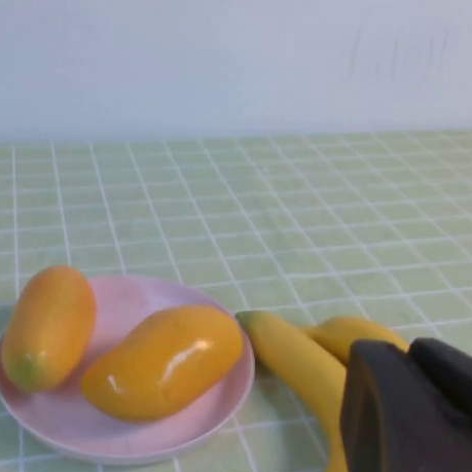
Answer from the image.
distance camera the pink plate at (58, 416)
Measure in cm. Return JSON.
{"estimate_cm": 42.2}
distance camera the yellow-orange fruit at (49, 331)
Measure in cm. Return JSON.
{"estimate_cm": 40.9}
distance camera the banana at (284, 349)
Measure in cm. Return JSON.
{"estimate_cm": 44.7}
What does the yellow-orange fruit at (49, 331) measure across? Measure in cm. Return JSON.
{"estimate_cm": 5.6}
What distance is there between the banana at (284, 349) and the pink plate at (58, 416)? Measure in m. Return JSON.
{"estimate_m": 0.166}
